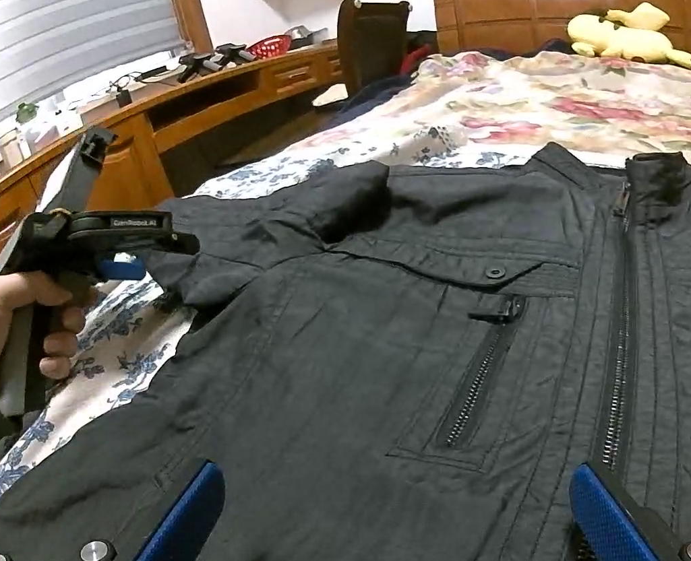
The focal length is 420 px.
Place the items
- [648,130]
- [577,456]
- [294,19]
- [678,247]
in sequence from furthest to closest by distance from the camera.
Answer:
1. [294,19]
2. [648,130]
3. [678,247]
4. [577,456]

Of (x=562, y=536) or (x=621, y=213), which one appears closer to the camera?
(x=562, y=536)

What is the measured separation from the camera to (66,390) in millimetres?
279

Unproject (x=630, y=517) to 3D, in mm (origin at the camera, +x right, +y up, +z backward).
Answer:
(62, -51, -65)

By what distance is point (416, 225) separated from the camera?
346 mm

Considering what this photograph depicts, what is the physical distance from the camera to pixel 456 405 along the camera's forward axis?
0.180m

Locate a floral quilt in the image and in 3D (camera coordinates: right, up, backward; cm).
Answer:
(603,109), at (50.3, 37.8, -68.7)

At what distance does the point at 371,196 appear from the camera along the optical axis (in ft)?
1.179

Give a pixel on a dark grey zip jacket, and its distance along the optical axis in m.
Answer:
(536,372), 0.184 m

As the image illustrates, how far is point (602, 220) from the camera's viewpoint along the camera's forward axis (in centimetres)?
28.7

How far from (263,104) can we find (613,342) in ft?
4.852

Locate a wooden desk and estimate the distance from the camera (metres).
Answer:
[129,169], 1.027 metres

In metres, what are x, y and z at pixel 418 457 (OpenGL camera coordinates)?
(0.029, -0.073, -0.160)

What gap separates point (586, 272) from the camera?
0.240 m

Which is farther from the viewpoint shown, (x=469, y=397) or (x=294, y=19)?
(x=294, y=19)

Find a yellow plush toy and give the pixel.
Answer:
(623, 35)

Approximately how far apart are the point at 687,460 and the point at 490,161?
1.356ft

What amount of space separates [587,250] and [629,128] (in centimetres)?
47.1

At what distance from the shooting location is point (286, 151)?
0.839 metres

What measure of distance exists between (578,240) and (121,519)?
0.337 meters

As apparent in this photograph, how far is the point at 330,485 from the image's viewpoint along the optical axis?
0.157 meters
